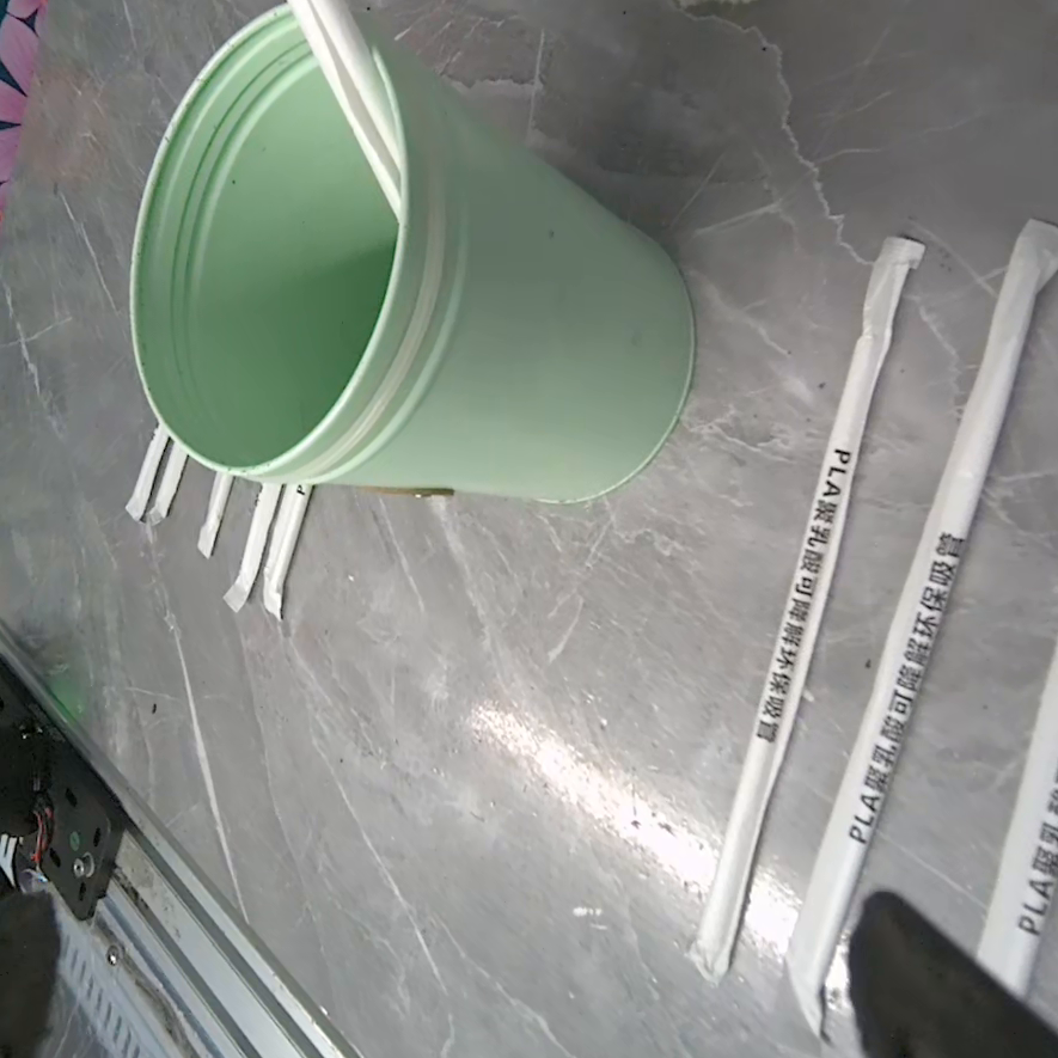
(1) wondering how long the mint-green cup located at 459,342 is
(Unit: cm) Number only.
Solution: 18.2
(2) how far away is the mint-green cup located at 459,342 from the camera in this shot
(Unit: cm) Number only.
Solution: 18.4
